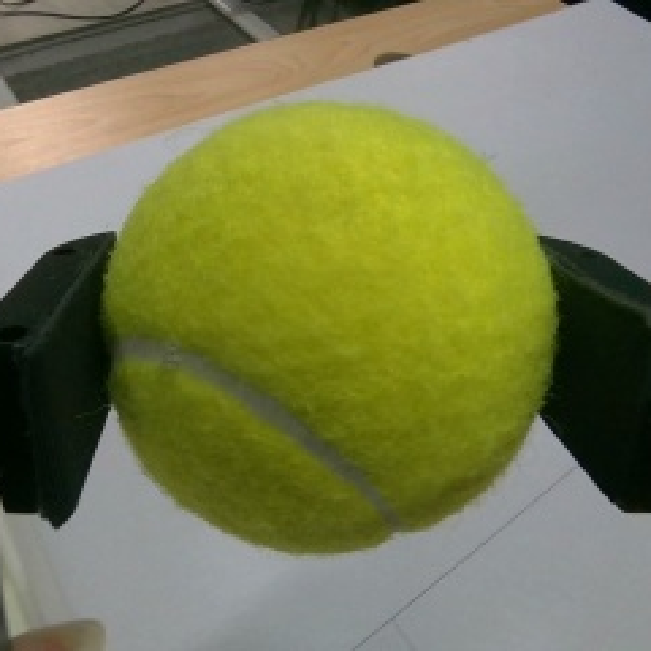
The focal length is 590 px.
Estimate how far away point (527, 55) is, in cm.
49.4
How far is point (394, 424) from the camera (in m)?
0.074
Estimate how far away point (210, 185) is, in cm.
8.0
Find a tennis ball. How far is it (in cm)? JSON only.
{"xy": [329, 294], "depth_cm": 7.2}
